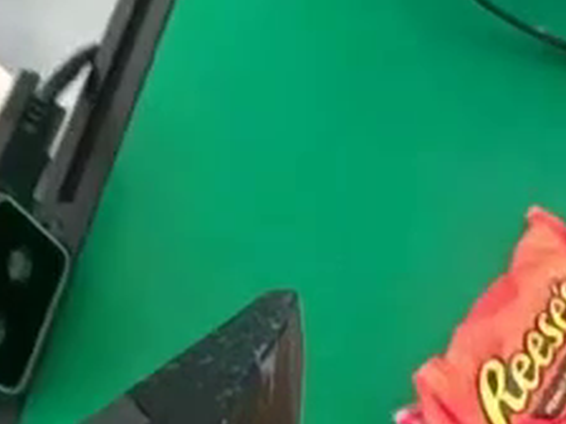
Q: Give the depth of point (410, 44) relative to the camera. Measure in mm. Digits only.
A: 276
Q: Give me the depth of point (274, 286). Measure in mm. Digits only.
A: 244
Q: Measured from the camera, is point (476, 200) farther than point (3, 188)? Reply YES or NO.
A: YES
